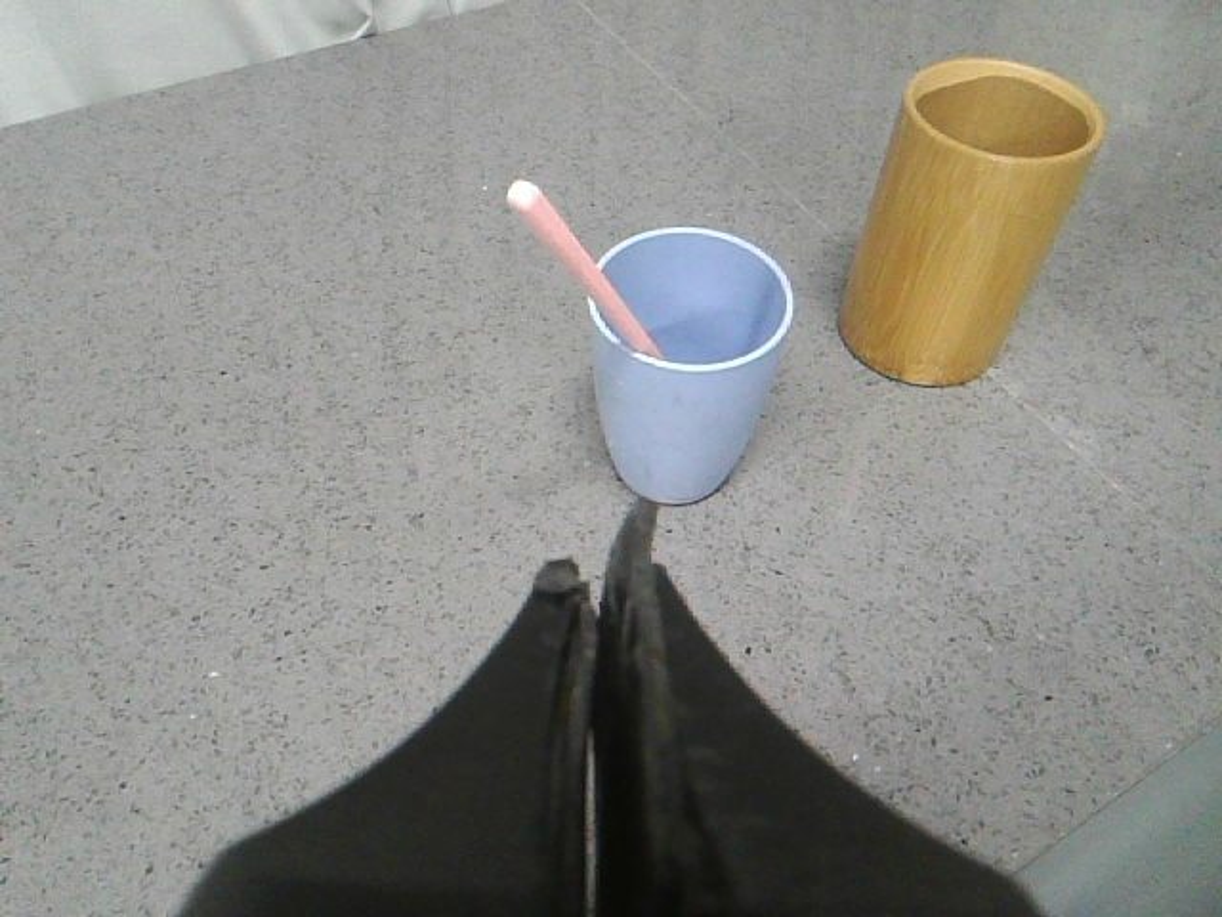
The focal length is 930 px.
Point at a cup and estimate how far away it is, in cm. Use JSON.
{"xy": [688, 392], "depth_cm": 34.0}
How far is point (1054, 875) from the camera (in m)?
0.325
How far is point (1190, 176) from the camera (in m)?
0.585
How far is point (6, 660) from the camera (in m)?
0.370
